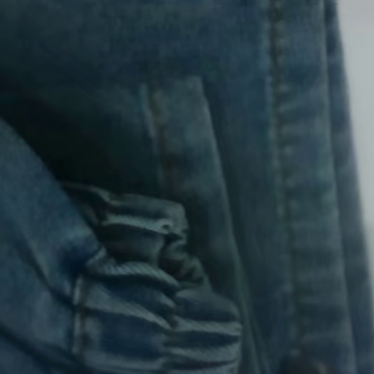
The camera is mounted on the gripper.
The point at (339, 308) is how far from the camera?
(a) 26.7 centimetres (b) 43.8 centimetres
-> (a) 26.7 centimetres
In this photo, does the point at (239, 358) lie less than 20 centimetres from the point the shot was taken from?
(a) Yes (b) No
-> (b) No
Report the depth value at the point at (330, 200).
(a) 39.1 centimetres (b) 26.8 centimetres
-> (b) 26.8 centimetres
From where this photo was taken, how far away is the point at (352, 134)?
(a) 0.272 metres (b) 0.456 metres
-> (a) 0.272 metres
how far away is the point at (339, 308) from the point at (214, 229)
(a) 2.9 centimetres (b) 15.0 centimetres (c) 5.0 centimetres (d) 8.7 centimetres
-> (c) 5.0 centimetres
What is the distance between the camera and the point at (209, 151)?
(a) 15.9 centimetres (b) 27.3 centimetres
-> (b) 27.3 centimetres
